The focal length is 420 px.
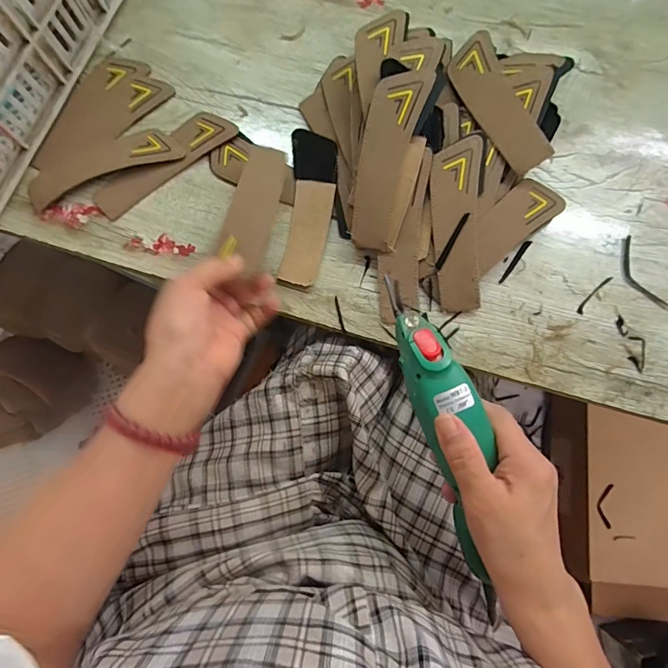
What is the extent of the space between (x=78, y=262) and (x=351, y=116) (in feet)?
1.586

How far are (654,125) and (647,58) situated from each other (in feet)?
0.256

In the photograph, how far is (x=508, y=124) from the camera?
15.42 inches

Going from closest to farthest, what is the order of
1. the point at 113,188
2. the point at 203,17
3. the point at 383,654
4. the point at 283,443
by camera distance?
the point at 383,654 < the point at 283,443 < the point at 113,188 < the point at 203,17

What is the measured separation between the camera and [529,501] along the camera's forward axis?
0.250m

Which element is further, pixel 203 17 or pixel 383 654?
pixel 203 17

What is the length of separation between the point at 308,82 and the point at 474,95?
0.176m

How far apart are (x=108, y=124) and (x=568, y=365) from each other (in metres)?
0.521

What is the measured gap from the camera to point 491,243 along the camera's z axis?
0.387 m

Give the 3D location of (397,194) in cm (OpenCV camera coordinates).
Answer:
(5.7, -12.6, 38.0)

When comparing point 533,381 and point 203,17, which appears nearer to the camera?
point 533,381

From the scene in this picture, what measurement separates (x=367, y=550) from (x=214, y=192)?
35.8cm

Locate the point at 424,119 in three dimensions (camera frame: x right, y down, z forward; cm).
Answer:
(7.9, -18.8, 36.8)

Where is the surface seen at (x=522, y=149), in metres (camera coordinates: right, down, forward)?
(0.171, -0.168, 0.383)

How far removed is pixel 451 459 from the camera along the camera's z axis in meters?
0.261

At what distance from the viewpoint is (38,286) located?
656 millimetres

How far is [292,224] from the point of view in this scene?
0.417 metres

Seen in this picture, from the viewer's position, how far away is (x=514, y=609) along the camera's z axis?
0.815 ft

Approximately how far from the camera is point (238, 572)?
0.311 m

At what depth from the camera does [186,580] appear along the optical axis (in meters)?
0.312

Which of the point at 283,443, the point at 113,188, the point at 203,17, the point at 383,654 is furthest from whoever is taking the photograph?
the point at 203,17

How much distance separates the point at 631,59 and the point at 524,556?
0.517 metres
